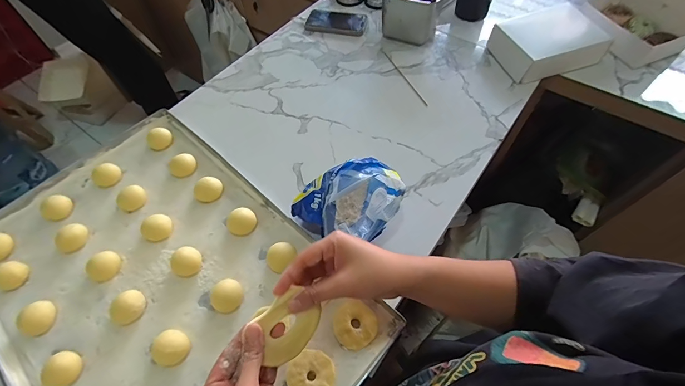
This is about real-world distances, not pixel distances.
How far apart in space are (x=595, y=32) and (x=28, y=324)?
112.9 centimetres

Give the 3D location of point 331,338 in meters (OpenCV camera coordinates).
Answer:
(-0.015, 0.199, 0.458)

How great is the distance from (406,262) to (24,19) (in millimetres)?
2493

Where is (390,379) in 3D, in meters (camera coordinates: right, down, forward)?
(0.115, 0.444, 0.801)

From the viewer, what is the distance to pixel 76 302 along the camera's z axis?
1.608ft

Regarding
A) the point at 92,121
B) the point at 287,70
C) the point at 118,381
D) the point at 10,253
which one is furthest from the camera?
the point at 92,121

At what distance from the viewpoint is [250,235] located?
1.786ft

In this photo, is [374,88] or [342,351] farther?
[374,88]

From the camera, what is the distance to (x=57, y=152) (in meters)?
1.633

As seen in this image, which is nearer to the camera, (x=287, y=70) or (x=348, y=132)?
(x=348, y=132)

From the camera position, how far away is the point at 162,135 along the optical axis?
63.6cm

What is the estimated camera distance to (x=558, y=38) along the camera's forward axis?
2.675 ft

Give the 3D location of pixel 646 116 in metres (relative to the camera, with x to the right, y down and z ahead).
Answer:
(0.602, -0.152, 0.672)

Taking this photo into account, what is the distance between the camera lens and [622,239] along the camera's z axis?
35.59 inches

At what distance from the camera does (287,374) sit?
432mm

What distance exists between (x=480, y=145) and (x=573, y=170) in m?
0.477

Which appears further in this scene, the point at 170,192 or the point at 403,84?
the point at 403,84

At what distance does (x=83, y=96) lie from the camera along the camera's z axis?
167.1 centimetres

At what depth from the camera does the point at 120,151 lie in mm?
625

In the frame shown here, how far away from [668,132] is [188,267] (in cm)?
92.7

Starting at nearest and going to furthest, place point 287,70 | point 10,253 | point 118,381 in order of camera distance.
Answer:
1. point 118,381
2. point 10,253
3. point 287,70

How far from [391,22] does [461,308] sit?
2.155ft

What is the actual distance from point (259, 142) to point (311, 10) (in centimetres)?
42.2
